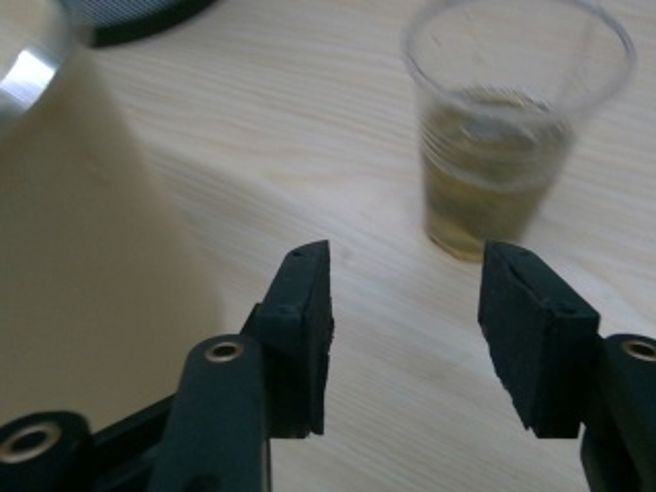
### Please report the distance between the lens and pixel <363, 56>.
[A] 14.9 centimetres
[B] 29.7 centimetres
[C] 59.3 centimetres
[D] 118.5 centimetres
B

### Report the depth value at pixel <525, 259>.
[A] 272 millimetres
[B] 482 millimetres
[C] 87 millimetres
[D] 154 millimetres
C

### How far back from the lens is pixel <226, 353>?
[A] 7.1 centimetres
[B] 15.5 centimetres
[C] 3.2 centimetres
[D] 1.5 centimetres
A

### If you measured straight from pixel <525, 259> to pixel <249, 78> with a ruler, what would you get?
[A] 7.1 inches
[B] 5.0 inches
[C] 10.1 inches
C

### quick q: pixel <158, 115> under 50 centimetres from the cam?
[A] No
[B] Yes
B

